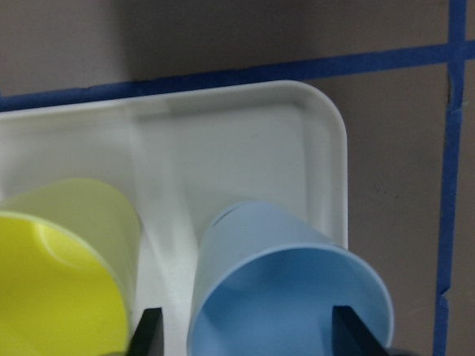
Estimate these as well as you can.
[request] from the fingertips, is the cup at 272,277 under 0.99 in away
[reply] no
